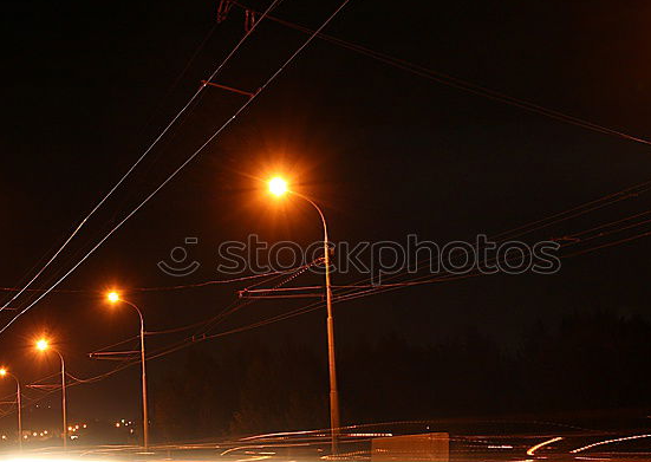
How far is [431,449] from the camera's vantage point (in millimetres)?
38026

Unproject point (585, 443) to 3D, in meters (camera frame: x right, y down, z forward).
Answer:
(11.50, 9.42, 51.18)

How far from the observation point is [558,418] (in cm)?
7221

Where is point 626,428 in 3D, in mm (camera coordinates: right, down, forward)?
(16346, 10712, 62707)

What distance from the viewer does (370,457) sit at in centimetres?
4181

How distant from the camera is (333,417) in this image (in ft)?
124

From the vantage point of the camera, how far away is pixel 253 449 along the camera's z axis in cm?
6897

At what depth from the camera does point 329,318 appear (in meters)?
38.5

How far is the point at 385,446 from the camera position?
133ft

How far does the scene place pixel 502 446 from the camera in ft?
180

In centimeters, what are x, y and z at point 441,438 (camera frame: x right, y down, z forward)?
(378, 680, 3790)

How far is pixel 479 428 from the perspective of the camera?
7327 cm
